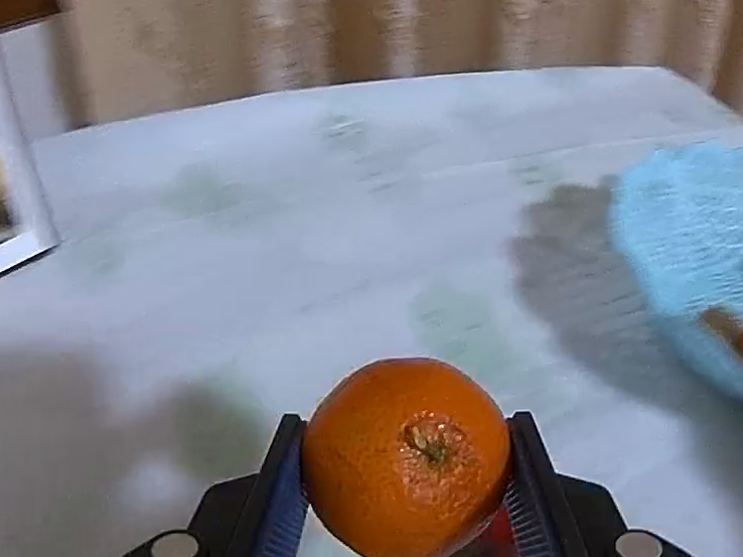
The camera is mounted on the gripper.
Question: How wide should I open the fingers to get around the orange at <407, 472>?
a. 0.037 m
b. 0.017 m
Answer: a.

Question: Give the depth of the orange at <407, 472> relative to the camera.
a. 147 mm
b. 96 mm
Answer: b.

